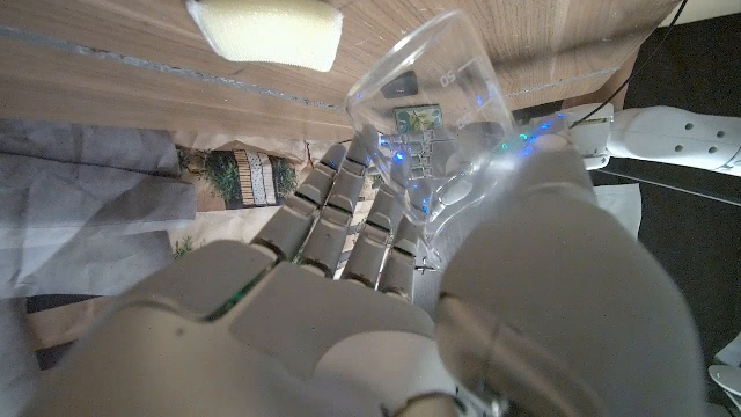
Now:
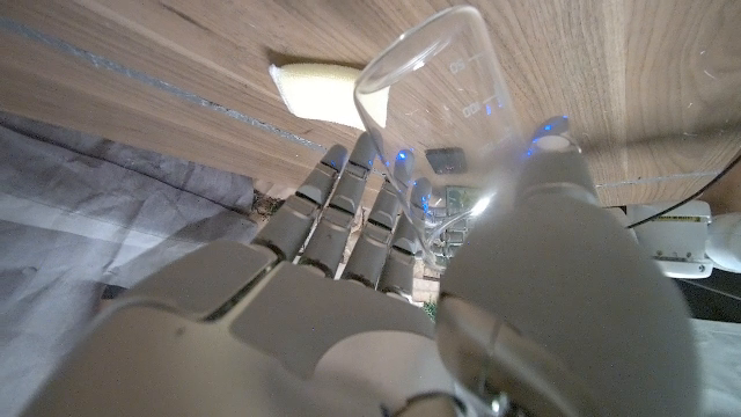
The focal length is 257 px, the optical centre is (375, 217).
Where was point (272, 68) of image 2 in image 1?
[192, 5]
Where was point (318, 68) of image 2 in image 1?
[254, 0]
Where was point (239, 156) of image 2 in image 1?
[146, 110]
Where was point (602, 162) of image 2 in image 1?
[535, 70]
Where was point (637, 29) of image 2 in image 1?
out of view
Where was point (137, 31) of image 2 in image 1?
out of view
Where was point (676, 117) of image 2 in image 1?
[601, 26]
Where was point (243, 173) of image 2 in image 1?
[154, 127]
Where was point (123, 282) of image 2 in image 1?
[48, 289]
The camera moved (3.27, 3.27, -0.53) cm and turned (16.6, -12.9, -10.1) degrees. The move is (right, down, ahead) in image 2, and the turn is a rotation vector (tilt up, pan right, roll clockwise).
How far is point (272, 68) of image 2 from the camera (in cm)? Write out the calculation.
Same point in image 1: (192, 5)
Lens distortion: small, but non-square pixels can throw off triangulation
Depth ≈ 21.9 cm
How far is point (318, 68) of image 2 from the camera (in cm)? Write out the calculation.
Same point in image 1: (254, 0)
Lens distortion: small, but non-square pixels can throw off triangulation
Depth ≈ 22.8 cm
